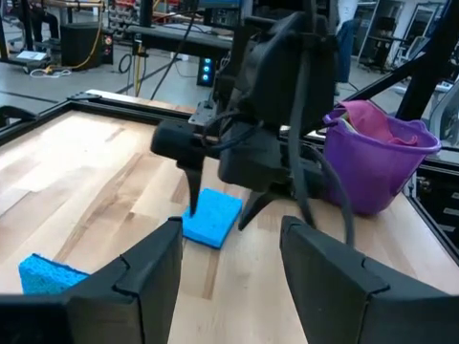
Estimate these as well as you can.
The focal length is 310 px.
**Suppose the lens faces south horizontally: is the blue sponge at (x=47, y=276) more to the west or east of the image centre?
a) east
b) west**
a) east

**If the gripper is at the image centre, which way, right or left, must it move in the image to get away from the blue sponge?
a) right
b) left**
a) right

